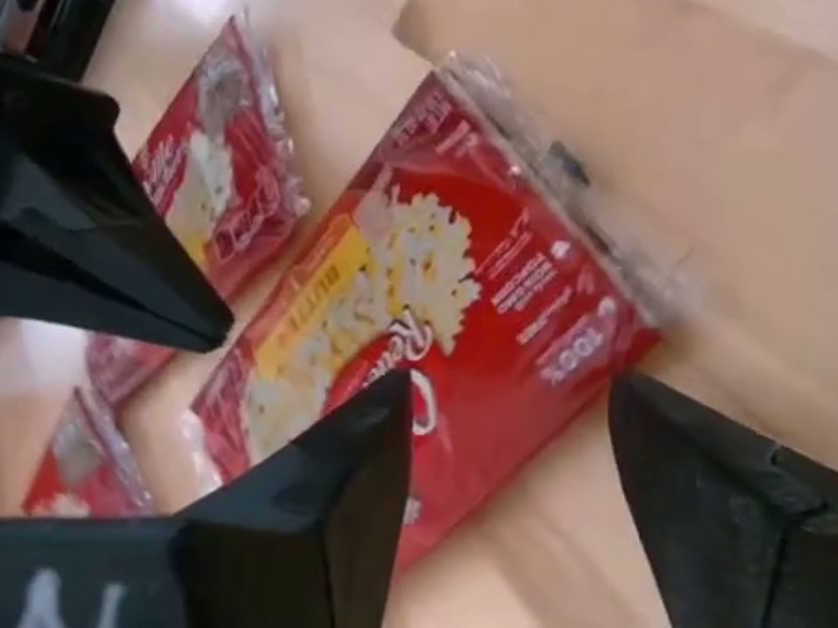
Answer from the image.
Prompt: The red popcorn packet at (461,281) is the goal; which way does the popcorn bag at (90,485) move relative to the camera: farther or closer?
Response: closer

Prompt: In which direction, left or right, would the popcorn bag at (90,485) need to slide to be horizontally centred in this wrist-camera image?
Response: right

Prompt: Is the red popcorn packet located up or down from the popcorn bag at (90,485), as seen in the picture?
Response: up

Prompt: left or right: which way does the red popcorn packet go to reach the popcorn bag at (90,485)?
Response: left

